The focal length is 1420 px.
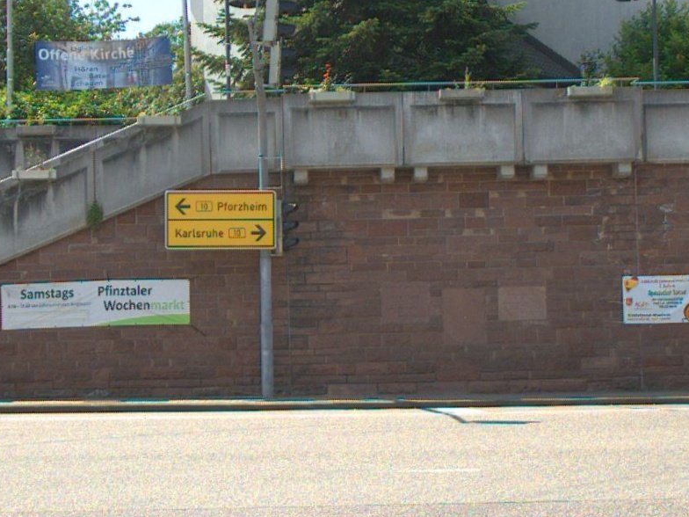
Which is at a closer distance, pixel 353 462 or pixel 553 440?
pixel 353 462

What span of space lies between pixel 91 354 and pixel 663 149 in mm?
11255

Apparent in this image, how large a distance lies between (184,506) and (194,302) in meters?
15.6

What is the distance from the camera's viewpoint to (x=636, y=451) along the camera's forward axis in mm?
13835

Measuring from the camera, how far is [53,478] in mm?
12343

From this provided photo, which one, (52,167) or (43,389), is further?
(52,167)

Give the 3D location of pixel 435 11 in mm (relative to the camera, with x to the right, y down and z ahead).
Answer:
(1984, -5114, 31086)

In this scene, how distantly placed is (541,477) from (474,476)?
22.7 inches

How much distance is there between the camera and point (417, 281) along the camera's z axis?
26498 millimetres

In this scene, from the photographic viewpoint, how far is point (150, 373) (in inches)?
1029

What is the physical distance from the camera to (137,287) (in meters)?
26.3

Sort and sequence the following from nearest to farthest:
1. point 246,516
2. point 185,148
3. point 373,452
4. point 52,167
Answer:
point 246,516, point 373,452, point 185,148, point 52,167

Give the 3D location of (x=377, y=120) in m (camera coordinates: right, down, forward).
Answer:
(0.60, -2.39, 25.97)

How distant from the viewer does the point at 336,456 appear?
1388cm

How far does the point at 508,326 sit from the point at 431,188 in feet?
9.33

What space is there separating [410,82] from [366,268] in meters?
6.22

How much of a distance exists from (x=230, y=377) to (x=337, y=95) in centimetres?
803

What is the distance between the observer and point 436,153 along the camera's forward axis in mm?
25946

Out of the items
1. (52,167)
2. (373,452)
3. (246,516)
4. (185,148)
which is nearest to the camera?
(246,516)

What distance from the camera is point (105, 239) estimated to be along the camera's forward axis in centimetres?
2636

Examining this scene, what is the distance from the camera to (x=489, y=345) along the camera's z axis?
86.9 feet

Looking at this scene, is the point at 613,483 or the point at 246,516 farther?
the point at 613,483

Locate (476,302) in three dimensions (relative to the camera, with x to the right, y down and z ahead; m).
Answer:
(2.47, 0.79, 26.51)
